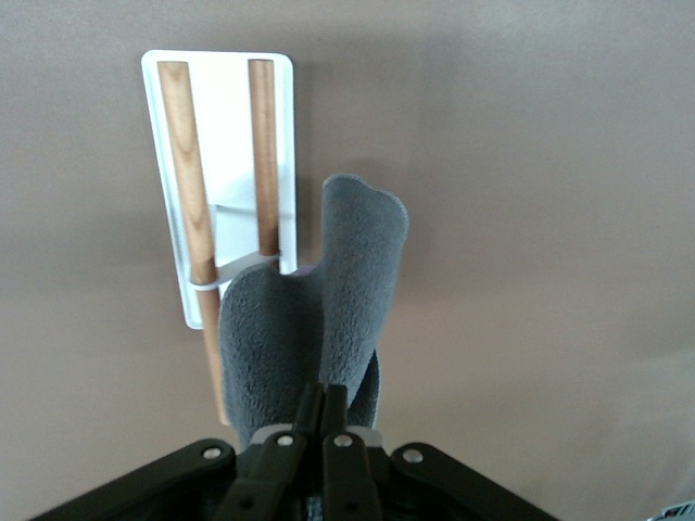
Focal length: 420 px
A string stretched from the surface at (14,312) to the surface at (543,391) would measure 0.618 meters.
Judging by eye, the surface at (590,469) is 0.720 meters from the camera.
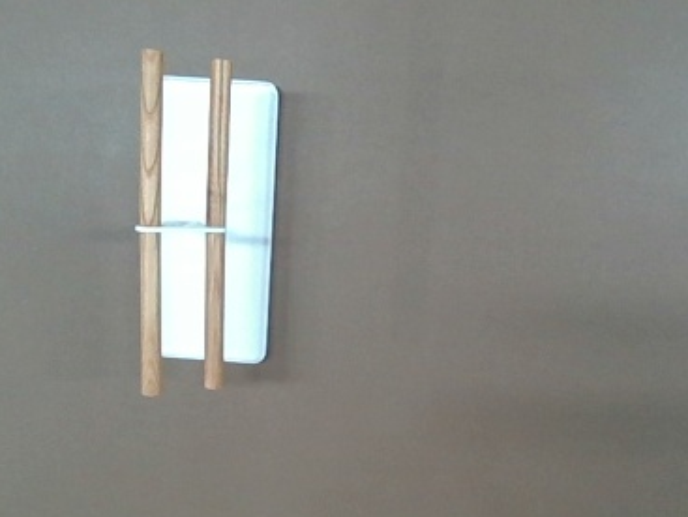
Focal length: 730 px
A string stretched from the surface at (636,0) to the surface at (2,44) would measure 0.531 meters.
Judging by eye, the surface at (197,88) is 0.627 meters from the camera.
